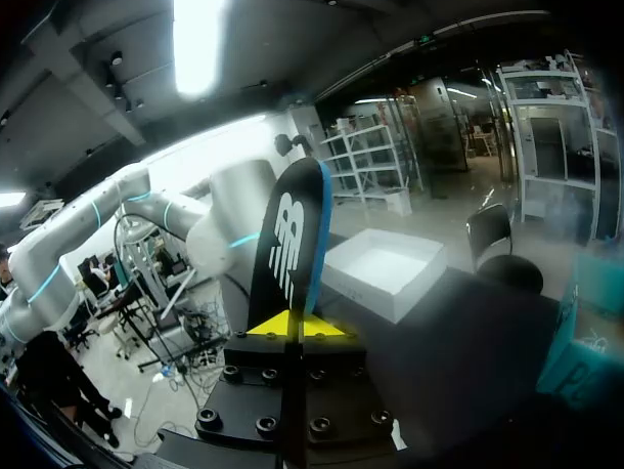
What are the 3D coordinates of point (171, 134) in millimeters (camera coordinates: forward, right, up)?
(3623, -3039, 2194)

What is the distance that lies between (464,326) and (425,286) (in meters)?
0.18

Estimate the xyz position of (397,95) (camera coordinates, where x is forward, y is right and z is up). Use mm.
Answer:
(2723, 1391, 2181)

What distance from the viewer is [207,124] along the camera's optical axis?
3942mm

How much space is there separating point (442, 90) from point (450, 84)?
355 millimetres

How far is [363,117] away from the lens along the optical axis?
4.09 metres

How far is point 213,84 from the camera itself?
312.5cm

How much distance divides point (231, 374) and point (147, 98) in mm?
4374

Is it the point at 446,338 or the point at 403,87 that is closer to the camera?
the point at 446,338

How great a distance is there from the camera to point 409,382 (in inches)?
13.37

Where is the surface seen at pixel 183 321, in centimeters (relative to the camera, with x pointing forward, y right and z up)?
(161.2, -116.2, -79.9)

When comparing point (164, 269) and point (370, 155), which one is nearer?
point (164, 269)

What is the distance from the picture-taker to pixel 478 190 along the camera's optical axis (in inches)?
115.97

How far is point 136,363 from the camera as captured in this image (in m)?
1.50

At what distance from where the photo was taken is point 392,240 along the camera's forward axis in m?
0.78

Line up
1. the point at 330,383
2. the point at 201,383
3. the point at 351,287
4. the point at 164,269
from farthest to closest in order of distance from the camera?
the point at 164,269
the point at 201,383
the point at 351,287
the point at 330,383

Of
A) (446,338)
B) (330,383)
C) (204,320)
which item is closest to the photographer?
(330,383)

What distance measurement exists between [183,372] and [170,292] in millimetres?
922

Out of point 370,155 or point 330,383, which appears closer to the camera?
point 330,383

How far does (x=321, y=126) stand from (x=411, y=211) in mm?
3216

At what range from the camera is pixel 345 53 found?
289.7 cm

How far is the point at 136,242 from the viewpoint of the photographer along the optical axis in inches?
54.59

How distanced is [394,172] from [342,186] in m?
1.51
